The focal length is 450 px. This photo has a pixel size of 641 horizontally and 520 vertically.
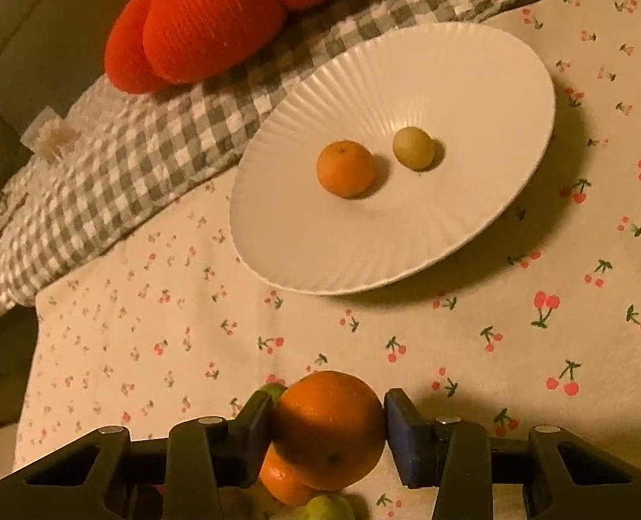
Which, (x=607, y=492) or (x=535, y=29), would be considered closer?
(x=607, y=492)

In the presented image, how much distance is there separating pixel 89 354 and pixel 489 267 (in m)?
0.367

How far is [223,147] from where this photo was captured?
0.389m

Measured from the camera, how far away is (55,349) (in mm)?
451

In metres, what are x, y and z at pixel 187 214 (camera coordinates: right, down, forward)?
(-0.123, -0.043, 0.408)

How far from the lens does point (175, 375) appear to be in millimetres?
305

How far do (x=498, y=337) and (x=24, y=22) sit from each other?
1131mm

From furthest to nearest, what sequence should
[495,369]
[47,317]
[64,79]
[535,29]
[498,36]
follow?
[64,79] > [47,317] > [535,29] > [498,36] > [495,369]

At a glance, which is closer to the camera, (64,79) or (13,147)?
(64,79)

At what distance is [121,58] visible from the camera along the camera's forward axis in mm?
380

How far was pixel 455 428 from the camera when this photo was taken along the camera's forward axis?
91 millimetres

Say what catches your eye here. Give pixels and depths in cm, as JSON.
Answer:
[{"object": "orange", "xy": [328, 427], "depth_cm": 11.9}, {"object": "white plate", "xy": [481, 72], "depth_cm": 25.1}, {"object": "yellow-green fruit", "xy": [413, 147], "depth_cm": 26.0}]

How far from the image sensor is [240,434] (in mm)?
100

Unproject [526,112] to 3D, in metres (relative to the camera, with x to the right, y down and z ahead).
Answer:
(0.105, -0.078, 0.210)

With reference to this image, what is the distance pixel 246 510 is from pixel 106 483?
0.574 ft

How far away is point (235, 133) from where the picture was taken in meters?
0.383

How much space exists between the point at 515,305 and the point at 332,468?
12.1 cm

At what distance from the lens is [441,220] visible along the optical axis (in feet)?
0.715
